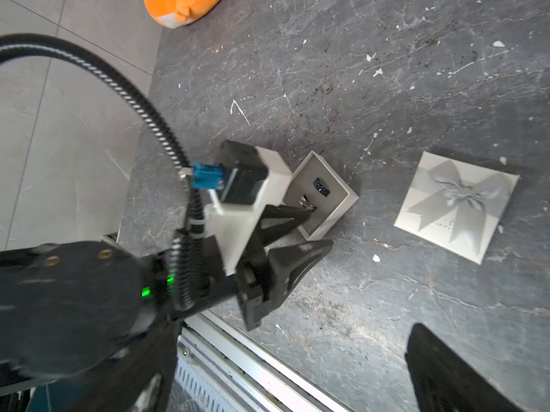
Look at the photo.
How far is it, along the gripper's heading, from the fingertips to the white lift-off lid box at column 334, row 205? Answer: The white lift-off lid box at column 334, row 205 is 19.7 centimeters ahead.
In image terms, is the white lift-off lid box at column 334, row 205 left of the end effector? Reply YES or NO. Answer: NO
Is the grey bow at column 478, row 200 still farther away than 8 centimeters along the line the tool tip is pointing? Reply YES or NO. Answer: YES
What's the horizontal offset of the grey bow from the tool tip in this view? Answer: It comes to 16.7 centimeters right.
